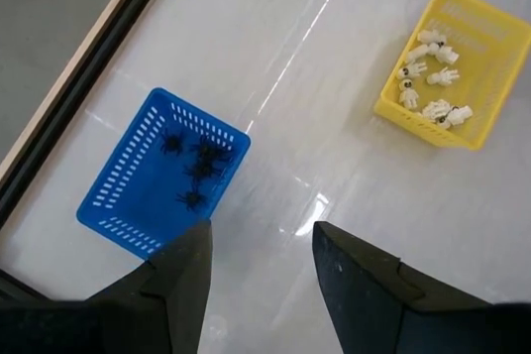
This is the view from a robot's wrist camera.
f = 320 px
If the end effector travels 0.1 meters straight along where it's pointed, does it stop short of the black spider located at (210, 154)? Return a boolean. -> True
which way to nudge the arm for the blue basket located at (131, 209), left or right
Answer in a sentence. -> To reach the blue basket located at (131, 209), the hand has to go left.
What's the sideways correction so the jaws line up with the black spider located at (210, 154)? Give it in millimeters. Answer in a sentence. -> Centering the tool tip on the black spider located at (210, 154) calls for a sideways translation of 38 millimeters to the left.
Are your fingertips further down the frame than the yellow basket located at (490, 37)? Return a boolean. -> True.
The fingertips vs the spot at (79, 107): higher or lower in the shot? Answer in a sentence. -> The fingertips are lower in the shot.
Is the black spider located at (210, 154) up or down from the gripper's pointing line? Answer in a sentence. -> To aim directly at the black spider located at (210, 154), the end effector must shift, in its own frame, down.
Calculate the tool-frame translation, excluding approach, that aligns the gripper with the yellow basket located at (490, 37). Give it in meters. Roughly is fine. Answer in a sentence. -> The in-plane displacement from the gripper axis to the yellow basket located at (490, 37) amounts to 0.28 meters to the right and 0.08 meters up.
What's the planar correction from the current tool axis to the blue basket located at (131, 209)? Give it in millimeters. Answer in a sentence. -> To line the gripper up with the blue basket located at (131, 209) in its own frame, it should move 127 millimeters to the left and 100 millimeters down.
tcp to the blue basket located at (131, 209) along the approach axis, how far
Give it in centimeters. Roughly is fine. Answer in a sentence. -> The approach-axis offset between the TCP and the blue basket located at (131, 209) is 23 centimeters.
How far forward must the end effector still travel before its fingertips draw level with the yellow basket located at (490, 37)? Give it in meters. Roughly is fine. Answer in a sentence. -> The remaining forward travel before the fingers are even with the yellow basket located at (490, 37) is 0.30 meters.
